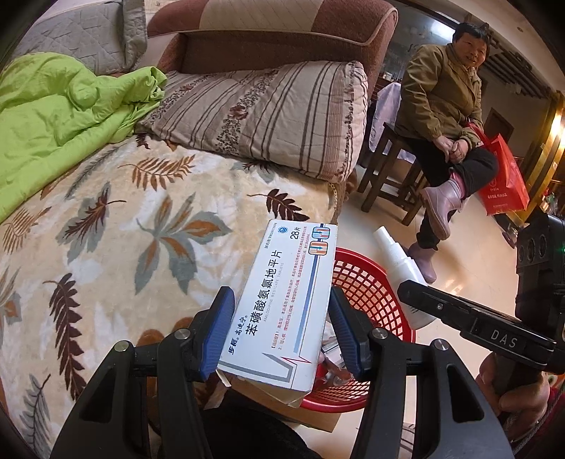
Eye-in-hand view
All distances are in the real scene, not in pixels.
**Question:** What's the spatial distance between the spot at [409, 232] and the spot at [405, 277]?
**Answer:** roughly 1177 millimetres

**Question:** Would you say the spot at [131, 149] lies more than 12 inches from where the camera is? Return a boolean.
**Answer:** true

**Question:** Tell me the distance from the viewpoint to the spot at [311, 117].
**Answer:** roughly 384 millimetres

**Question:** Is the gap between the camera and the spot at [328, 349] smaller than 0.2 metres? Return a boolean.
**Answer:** false

